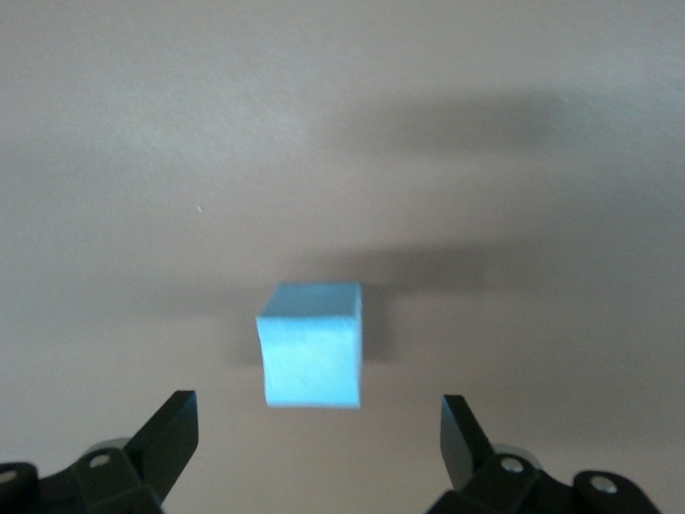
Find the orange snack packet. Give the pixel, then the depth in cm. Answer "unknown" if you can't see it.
unknown
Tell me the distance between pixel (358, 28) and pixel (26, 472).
About 25.0 cm, straight-line.
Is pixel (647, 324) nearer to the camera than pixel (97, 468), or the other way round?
Closer: pixel (97, 468)
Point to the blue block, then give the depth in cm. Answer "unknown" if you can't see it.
(311, 348), 24.4 cm
